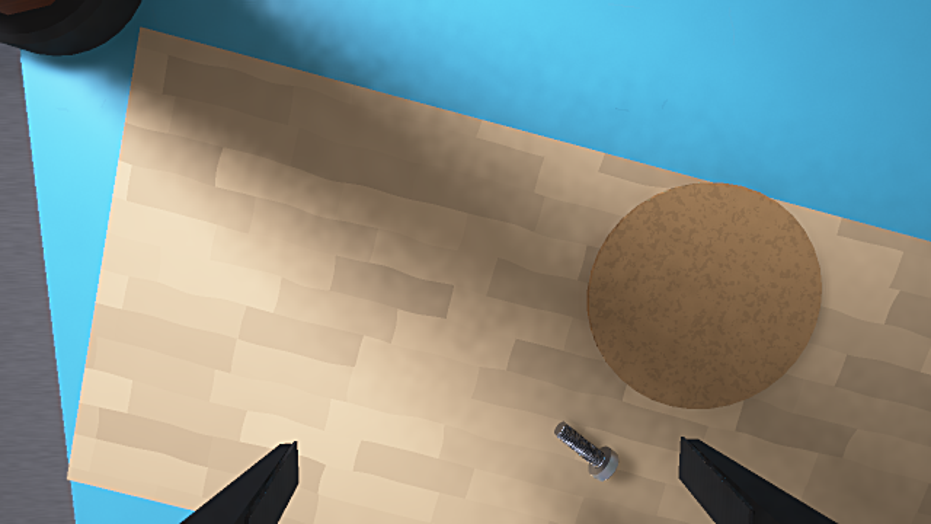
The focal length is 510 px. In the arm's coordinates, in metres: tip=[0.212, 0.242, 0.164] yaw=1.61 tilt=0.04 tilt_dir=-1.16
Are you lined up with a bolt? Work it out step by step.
Bolt: at (588, 450)
Spot straight below the gripper: (482, 348)
Gap right in the image ≈ 0.048 m
Gap up in the image ≈ -0.044 m
Image right, in the arm's axes = (cos(yaw), sin(yaw)) = (cos(1.61), sin(1.61)) = (-0.039, 0.999)
Image up, in the arm's axes = (-sin(yaw), cos(yaw)) = (-0.999, -0.039)
Move = gap right * image right + gap up * image up = 0.048 * (-0.039, 0.999) + (-0.044) * (-0.999, -0.039) = (0.042, 0.050) m
Target = tip + move = (0.212, 0.242) + (0.042, 0.050) = (0.254, 0.292) m
Length of the move = sqrt(0.042^2 + 0.050^2) = 0.065 m
Lined up (within 0.02 m)? 0.065 >= 0.02, so no
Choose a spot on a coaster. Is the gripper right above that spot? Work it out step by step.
Coaster: at (704, 296)
Spot straight below the gripper: (482, 348)
Gap right in the image ≈ 0.099 m
Gap up in the image ≈ 0.027 m
Image right, in the arm's axes = (cos(yaw), sin(yaw)) = (cos(1.61), sin(1.61)) = (-0.039, 0.999)
Image up, in the arm's axes = (-sin(yaw), cos(yaw)) = (-0.999, -0.039)
Move = gap right * image right + gap up * image up = 0.099 * (-0.039, 0.999) + 0.027 * (-0.999, -0.039) = (-0.031, 0.098) m
Target = tip + move = (0.212, 0.242) + (-0.031, 0.098) = (0.181, 0.340) m
Length of the move = sqrt((-0.031)^2 + 0.098^2) = 0.103 m
Lined up (within 0.02 m)? 0.103 >= 0.02, so no
